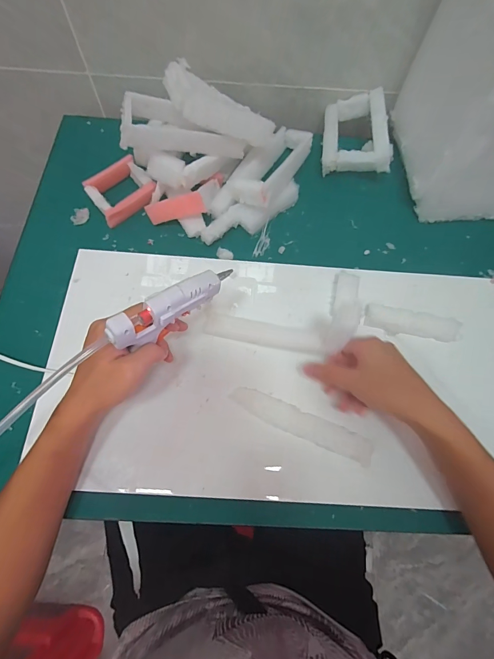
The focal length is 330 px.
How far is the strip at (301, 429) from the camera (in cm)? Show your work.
Edges: (231, 393), (372, 455)
Physical size ≈ 17.7 cm
Size in the image = sqrt((372 - 231)^2 + (455 - 393)^2) = 154 px
Depth = focal length * physical size / size in the image = 330 * 17.7 / 154 = 37.9 cm
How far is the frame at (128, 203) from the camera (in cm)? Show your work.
Edges: (95, 206), (145, 172)
Physical size ≈ 9.0 cm
Size in the image = sqrt((145 - 95)^2 + (206 - 172)^2) = 60 px
Depth = focal length * physical size / size in the image = 330 * 9.0 / 60 = 49.5 cm
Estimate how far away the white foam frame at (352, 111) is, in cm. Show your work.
Edges: (377, 87), (377, 173)
Physical size ≈ 13.7 cm
Size in the image = 173 - 87 = 86 px
Depth = focal length * physical size / size in the image = 330 * 13.7 / 86 = 52.6 cm
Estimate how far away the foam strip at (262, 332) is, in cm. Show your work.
Edges: (205, 324), (323, 347)
Physical size ≈ 15.6 cm
Size in the image = sqrt((323 - 205)^2 + (347 - 324)^2) = 120 px
Depth = focal length * physical size / size in the image = 330 * 15.6 / 120 = 42.9 cm
